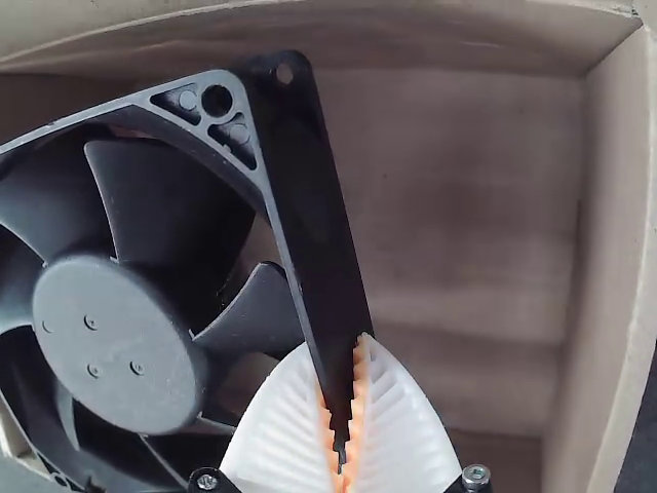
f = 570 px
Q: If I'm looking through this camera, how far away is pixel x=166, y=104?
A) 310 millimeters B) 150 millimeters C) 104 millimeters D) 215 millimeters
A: C) 104 millimeters
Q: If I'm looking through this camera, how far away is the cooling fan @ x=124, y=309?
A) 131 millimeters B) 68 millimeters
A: A) 131 millimeters
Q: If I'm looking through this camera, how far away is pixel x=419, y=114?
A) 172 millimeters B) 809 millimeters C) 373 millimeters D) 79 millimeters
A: A) 172 millimeters
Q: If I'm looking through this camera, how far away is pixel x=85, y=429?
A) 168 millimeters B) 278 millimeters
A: A) 168 millimeters
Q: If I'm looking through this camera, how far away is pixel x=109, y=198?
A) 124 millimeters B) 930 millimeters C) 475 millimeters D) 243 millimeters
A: A) 124 millimeters
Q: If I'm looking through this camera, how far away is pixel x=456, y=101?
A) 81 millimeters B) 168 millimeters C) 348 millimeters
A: B) 168 millimeters
